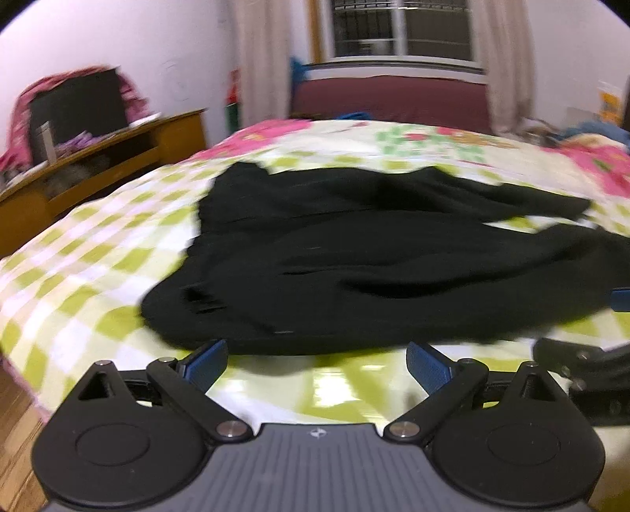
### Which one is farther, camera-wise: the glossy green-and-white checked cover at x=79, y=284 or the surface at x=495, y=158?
the surface at x=495, y=158

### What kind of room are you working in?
It looks like a bedroom with a bed in the foreground.

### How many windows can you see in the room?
One

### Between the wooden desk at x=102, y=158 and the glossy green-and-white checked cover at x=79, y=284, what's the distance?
113.8 centimetres

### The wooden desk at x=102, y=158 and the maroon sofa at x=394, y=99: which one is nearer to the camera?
the wooden desk

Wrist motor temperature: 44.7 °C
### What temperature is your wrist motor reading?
44.7 °C

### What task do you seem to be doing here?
Probably folding or handling a garment

